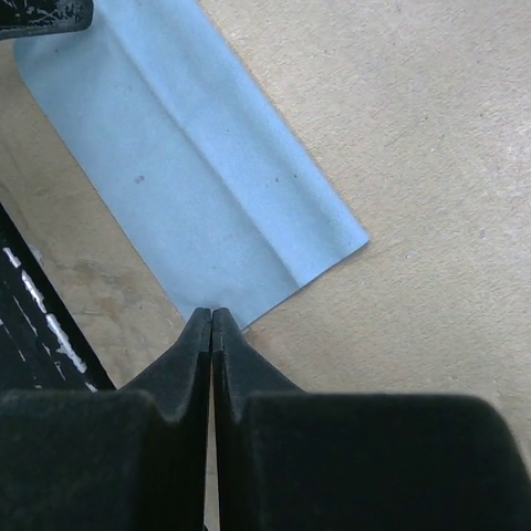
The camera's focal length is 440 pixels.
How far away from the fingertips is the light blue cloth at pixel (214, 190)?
About 4.4 cm

